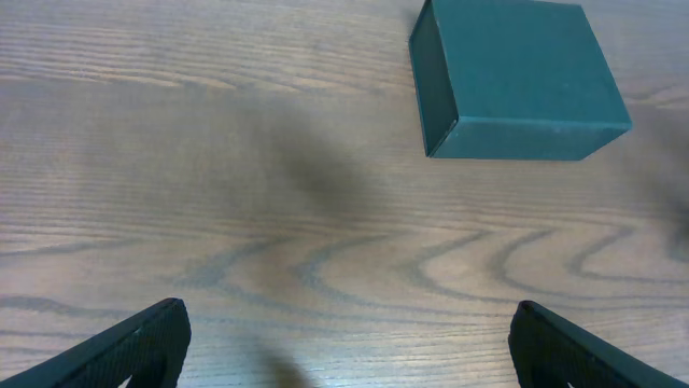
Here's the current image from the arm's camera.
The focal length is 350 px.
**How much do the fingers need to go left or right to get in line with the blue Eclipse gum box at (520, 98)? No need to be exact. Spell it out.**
Right: one hundred seventy-eight millimetres

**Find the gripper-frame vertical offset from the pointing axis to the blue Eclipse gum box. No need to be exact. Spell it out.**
Up: three millimetres

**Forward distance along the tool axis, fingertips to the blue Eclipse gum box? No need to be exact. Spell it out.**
Two hundred ninety-four millimetres

